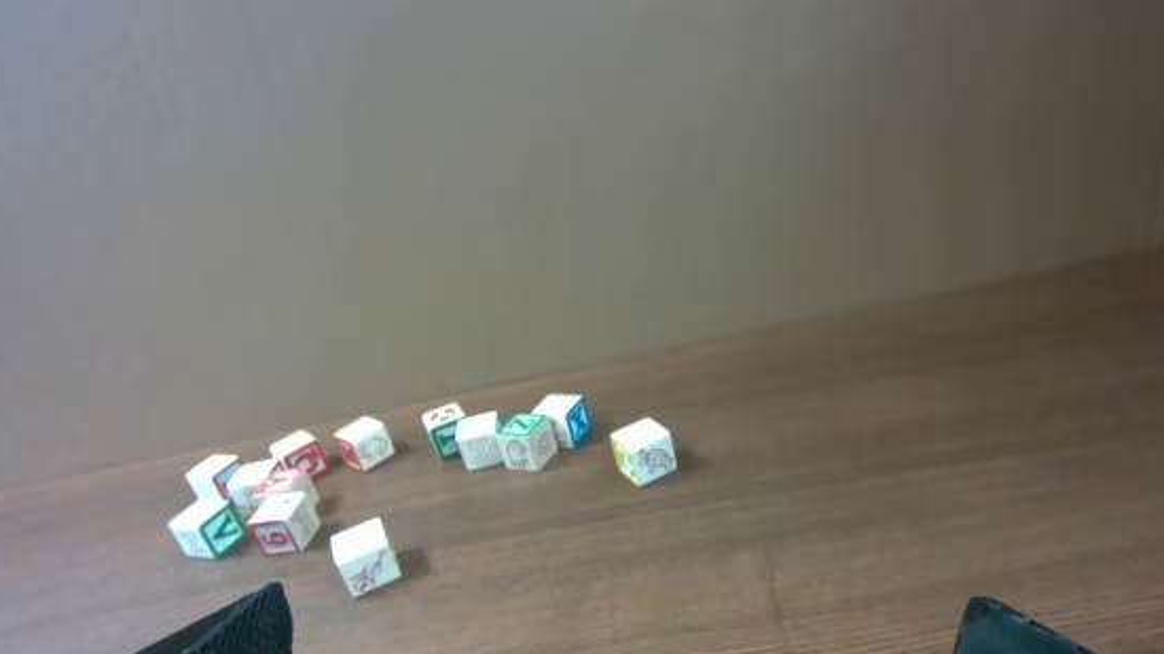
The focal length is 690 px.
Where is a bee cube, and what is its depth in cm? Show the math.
Location: (642, 443)
Opposite edges: (632, 423), (657, 479)
Size in the image = √((657 - 632)² + (479 - 423)²) = 61 px
Physical size ≈ 4.0 cm
Distance = focal length · physical size / size in the image = 690 · 4.0 / 61 = 45.2 cm
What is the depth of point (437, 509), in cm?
47.4
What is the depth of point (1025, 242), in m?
0.609
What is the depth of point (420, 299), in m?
0.606
